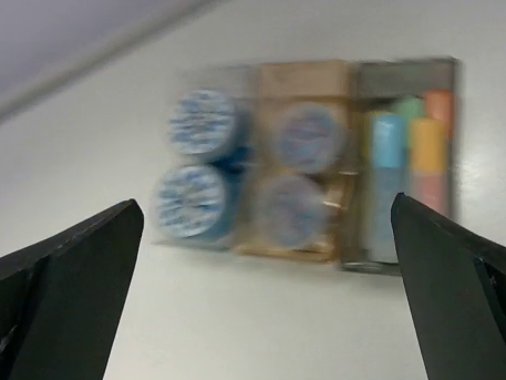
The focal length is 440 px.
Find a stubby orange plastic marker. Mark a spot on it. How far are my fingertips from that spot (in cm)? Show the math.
Where the fingertips would meet: pixel (265, 207), depth ≈ 14.9 cm
Stubby orange plastic marker: pixel (427, 141), depth ≈ 32.9 cm
Ahead = object depth - fingertip depth = 32.9 - 14.9 = 18.0 cm
Right of the fingertips ≈ 11.6 cm
Down from the fingertips ≈ -2.6 cm
Total distance = sqrt(ahead^2 + right^2 + down^2) = sqrt(18.0^2 + 11.6^2 + (-2.6)^2) = 21.6 cm
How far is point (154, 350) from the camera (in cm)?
40.8
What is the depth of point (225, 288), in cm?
39.9
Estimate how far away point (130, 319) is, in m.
0.425
